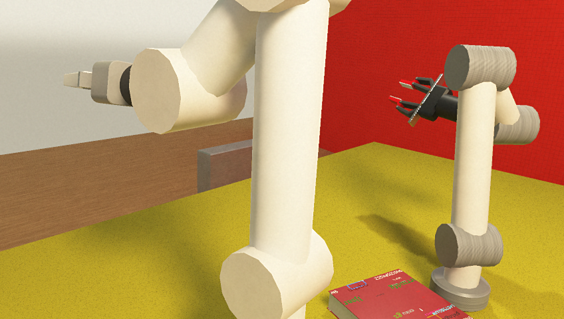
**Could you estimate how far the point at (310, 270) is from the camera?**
Approx. 481 mm.

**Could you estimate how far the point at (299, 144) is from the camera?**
Approx. 427 mm.

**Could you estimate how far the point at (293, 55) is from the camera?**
Approx. 398 mm.

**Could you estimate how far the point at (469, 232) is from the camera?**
Approx. 708 mm.

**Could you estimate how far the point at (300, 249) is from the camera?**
Approx. 468 mm.

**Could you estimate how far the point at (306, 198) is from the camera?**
Approx. 453 mm.

